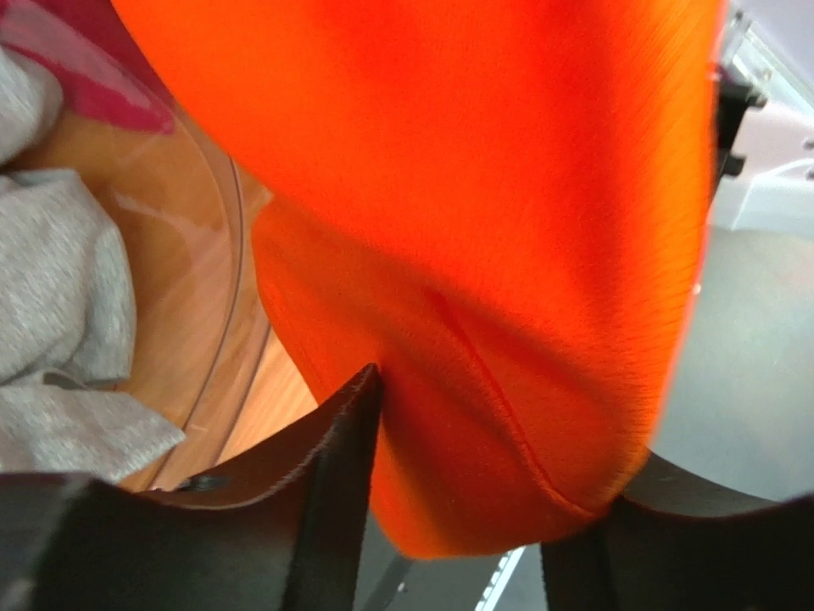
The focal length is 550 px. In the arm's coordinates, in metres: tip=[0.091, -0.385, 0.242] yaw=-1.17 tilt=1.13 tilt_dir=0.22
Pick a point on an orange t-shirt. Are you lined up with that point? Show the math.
Orange t-shirt: pixel (471, 137)
Spot straight below the gripper: (452, 381)
Offset right in the picture ≈ -0.019 m (measured in the arm's xy plane; from this camera angle, the point appears right of the landing spot)
Offset up in the picture ≈ 0.035 m
Picture right, in the arm's axes = (cos(yaw), sin(yaw)) = (cos(-1.17), sin(-1.17)) = (0.390, -0.921)
Picture up, in the arm's axes = (-sin(yaw), cos(yaw)) = (0.921, 0.390)
Move = offset right · picture right + offset up · picture up = -0.019 · (0.390, -0.921) + 0.035 · (0.921, 0.390) = (0.025, 0.031) m
Target = tip + move = (0.091, -0.385) + (0.025, 0.031) = (0.116, -0.354) m
Length of the move = √(0.025² + 0.031²) = 0.040 m
Lined up (within 0.02 m)? 0.040 ≥ 0.02, so no
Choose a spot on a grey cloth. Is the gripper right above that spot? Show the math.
Grey cloth: pixel (19, 295)
Spot straight below the gripper: (452, 381)
Offset right in the picture ≈ -0.150 m
Offset up in the picture ≈ 0.044 m
Picture right, in the arm's axes = (cos(yaw), sin(yaw)) = (cos(-1.17), sin(-1.17)) = (0.390, -0.921)
Picture up, in the arm's axes = (-sin(yaw), cos(yaw)) = (0.921, 0.390)
Move = offset right · picture right + offset up · picture up = -0.150 · (0.390, -0.921) + 0.044 · (0.921, 0.390) = (-0.018, 0.155) m
Target = tip + move = (0.091, -0.385) + (-0.018, 0.155) = (0.073, -0.230) m
Length of the move = √((-0.018)² + 0.155²) = 0.156 m
Lined up (within 0.02 m)? 0.156 ≥ 0.02, so no
